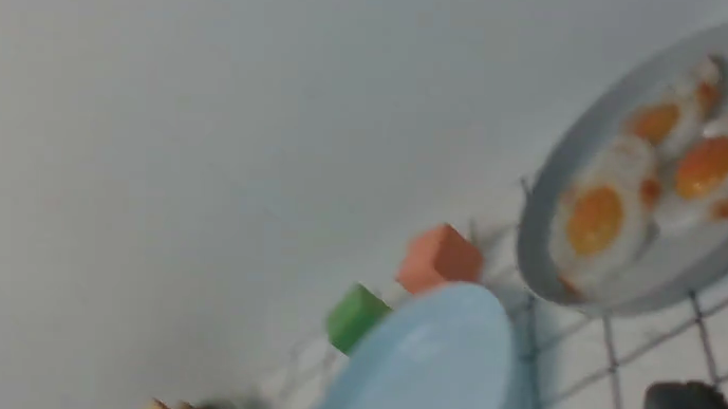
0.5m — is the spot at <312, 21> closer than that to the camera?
No.
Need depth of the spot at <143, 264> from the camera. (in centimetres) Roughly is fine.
Roughly 73cm.
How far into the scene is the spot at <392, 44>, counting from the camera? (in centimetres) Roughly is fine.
Close to 59cm.
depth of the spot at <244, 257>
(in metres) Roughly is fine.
The depth is 0.71m.
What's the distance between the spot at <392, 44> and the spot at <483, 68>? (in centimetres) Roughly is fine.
Roughly 6cm in a straight line.
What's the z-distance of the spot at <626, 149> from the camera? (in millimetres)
It's roughly 508mm from the lens.
